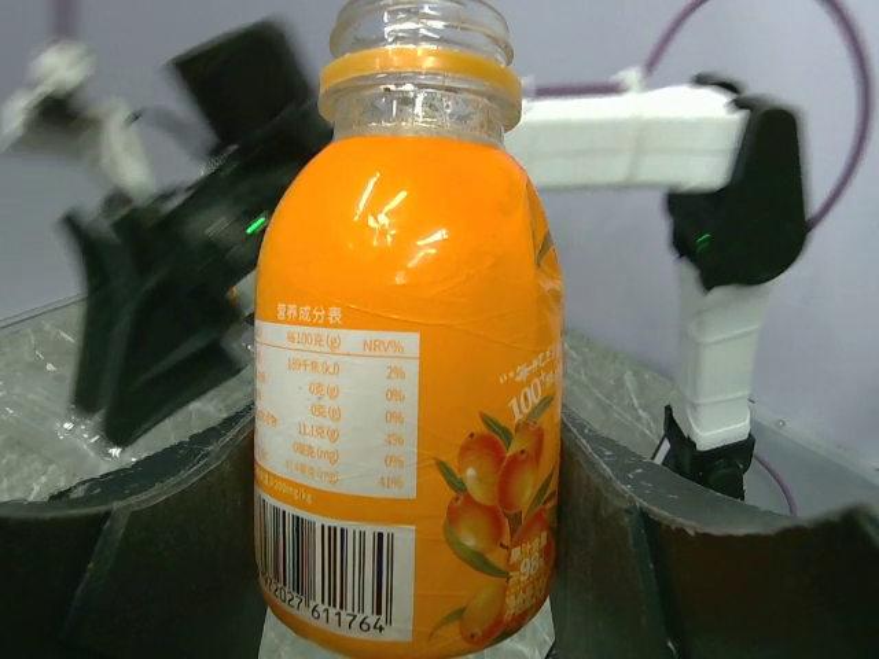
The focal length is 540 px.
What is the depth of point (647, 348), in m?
0.876
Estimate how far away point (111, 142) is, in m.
0.271
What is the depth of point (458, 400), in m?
0.084
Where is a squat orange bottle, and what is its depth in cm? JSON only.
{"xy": [409, 278], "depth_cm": 8.2}
